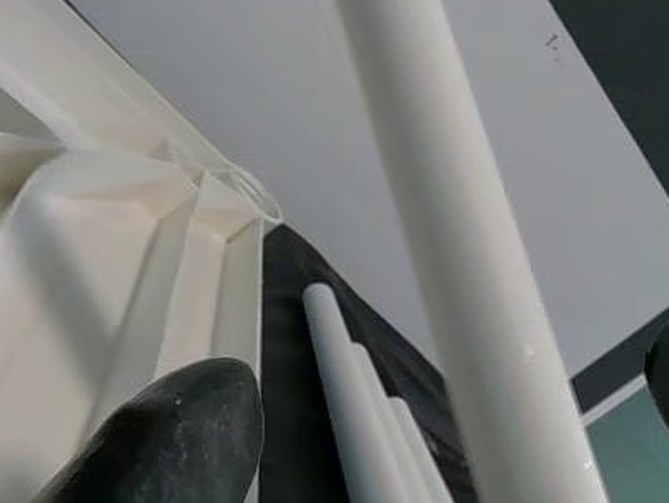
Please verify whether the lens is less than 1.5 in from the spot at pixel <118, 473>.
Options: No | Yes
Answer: No
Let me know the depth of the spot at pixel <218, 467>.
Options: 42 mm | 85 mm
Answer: 85 mm
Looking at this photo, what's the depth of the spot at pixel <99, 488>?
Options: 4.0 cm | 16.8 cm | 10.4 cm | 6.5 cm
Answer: 6.5 cm
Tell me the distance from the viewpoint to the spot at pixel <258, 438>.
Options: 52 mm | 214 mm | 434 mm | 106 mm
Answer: 106 mm
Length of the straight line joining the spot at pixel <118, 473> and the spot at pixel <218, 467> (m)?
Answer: 0.019 m
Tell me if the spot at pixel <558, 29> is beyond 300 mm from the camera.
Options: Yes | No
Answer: Yes
